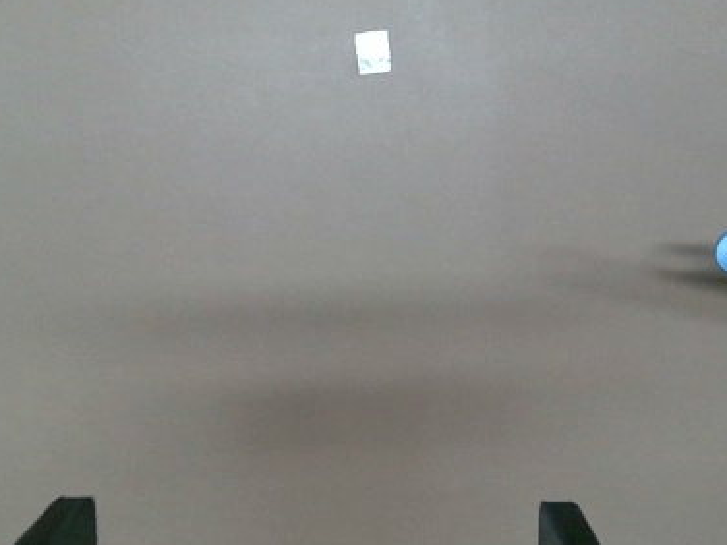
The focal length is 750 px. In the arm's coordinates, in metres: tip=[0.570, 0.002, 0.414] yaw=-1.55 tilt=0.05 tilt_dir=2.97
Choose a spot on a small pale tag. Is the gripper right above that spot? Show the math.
Small pale tag: at (370, 53)
Spot straight below the gripper: (360, 238)
Error right in the image ≈ 0.011 m
Error up in the image ≈ 0.141 m
Image right, in the arm's axes = (cos(yaw), sin(yaw)) = (cos(-1.55), sin(-1.55)) = (0.021, -1.000)
Image up, in the arm's axes = (-sin(yaw), cos(yaw)) = (1.000, 0.021)
Move = error right * image right + error up * image up = 0.011 * (0.021, -1.000) + 0.141 * (1.000, 0.021) = (0.141, -0.008) m
Target = tip + move = (0.570, 0.002) + (0.141, -0.008) = (0.711, -0.006) m
Length of the move = sqrt(0.141^2 + (-0.008)^2) = 0.141 m
Lined up (within 0.02 m)? 0.141 >= 0.02, so no
